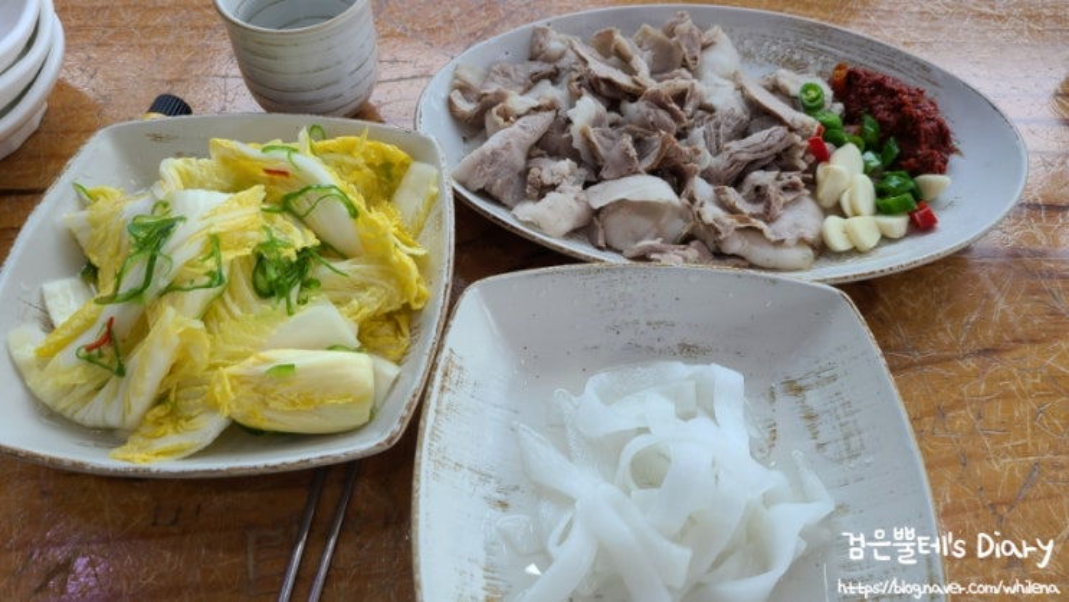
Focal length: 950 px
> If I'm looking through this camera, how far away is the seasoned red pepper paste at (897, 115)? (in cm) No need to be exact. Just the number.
50
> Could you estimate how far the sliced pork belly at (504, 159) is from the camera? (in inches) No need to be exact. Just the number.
18
